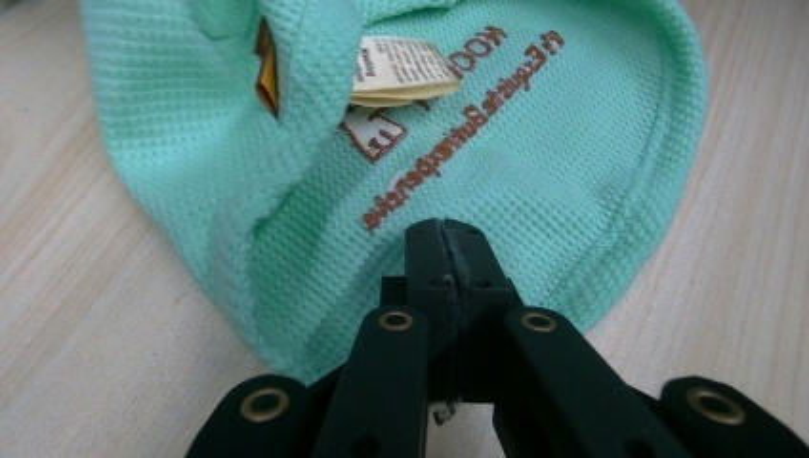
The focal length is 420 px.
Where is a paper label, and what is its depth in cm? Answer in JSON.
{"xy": [401, 77], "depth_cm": 11.5}
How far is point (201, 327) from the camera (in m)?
0.105
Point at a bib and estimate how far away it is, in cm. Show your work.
Pixel: (533, 144)
Opposite edges: (132, 191), (682, 191)
Apparent span = 682 - 132 = 550 px
Real span: about 15.4 cm
Depth = focal length * real span / apparent span = 420 * 15.4 / 550 = 11.8 cm
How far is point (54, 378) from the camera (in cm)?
9.8
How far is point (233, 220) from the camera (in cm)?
8.6
